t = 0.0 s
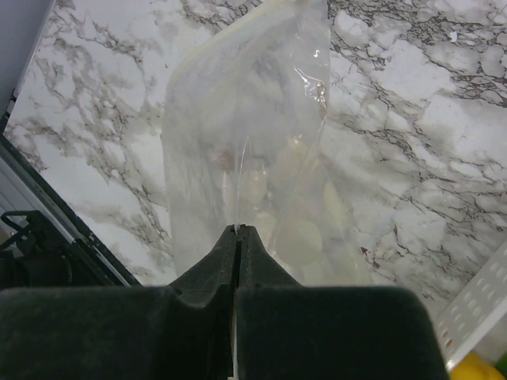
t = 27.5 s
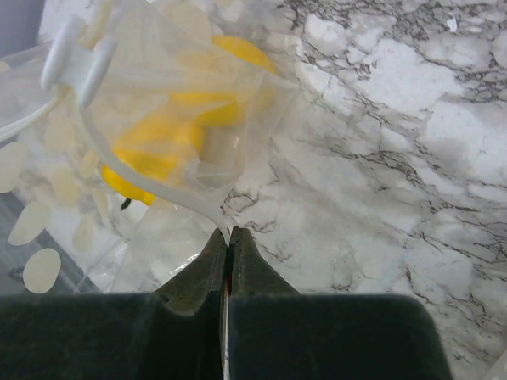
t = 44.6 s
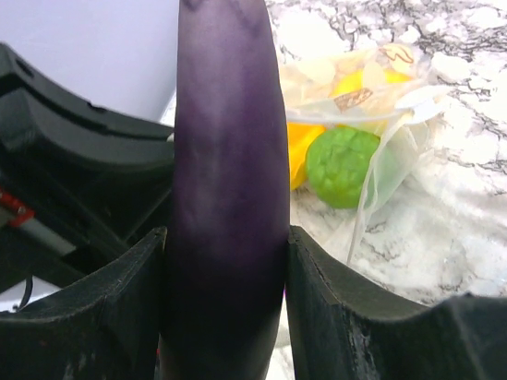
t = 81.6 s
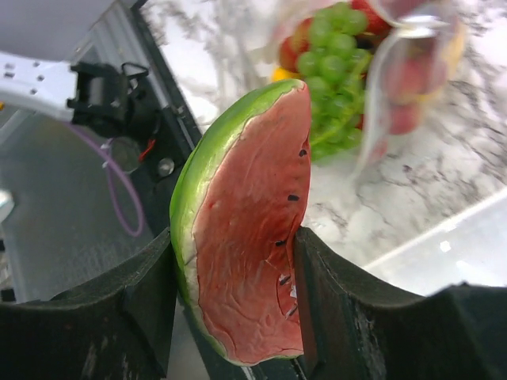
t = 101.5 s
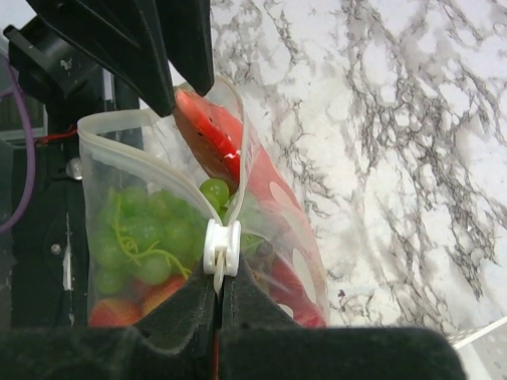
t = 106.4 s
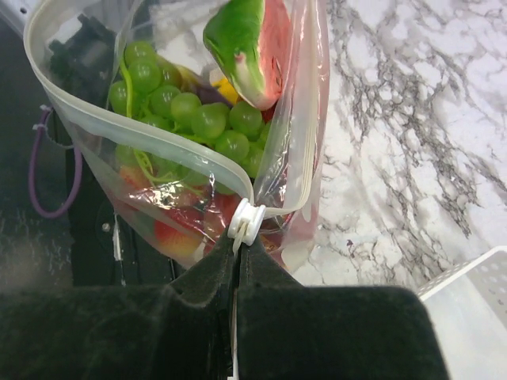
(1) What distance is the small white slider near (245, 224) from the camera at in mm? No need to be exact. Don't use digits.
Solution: One hundred thirteen millimetres
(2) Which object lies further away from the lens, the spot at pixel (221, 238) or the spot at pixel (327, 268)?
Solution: The spot at pixel (327, 268)
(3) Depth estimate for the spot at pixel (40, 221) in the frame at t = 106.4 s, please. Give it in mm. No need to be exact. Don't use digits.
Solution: Four hundred twenty millimetres
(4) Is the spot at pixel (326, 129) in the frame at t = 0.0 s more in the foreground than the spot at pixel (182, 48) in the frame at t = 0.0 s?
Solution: Yes
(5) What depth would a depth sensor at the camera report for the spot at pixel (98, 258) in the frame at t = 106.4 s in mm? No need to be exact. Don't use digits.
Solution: Four hundred five millimetres
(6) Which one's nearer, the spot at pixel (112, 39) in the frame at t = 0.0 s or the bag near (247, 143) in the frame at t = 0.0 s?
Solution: The bag near (247, 143) in the frame at t = 0.0 s
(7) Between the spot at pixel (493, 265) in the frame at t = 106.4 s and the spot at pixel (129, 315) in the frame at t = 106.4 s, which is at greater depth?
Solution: The spot at pixel (493, 265) in the frame at t = 106.4 s
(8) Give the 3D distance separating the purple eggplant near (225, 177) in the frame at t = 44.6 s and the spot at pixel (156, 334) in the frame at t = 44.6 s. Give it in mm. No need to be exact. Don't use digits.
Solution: Sixty-one millimetres
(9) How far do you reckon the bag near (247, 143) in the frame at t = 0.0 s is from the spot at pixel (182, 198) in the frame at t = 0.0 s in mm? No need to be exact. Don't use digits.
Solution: One hundred five millimetres
